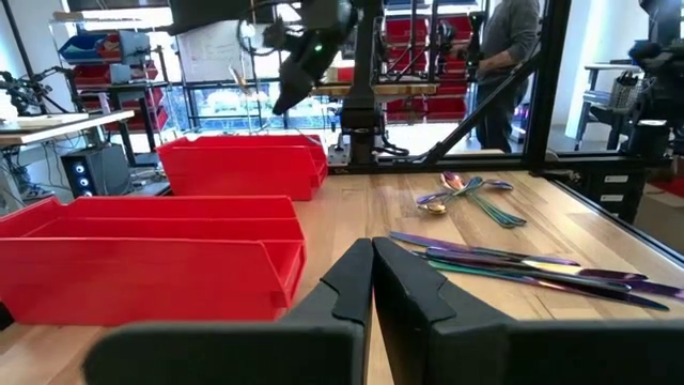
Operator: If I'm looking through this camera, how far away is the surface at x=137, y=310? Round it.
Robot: 33 cm.
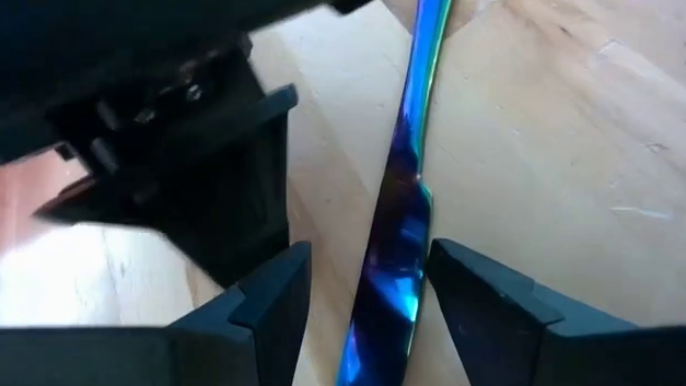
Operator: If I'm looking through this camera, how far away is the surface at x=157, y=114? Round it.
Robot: 8 cm.
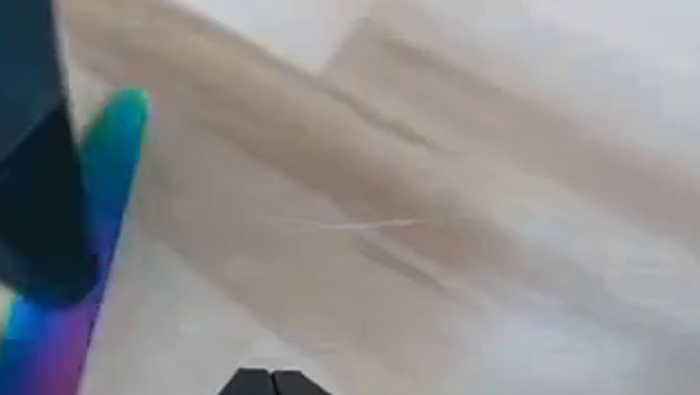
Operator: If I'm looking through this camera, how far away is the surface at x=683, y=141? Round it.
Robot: 13 cm.
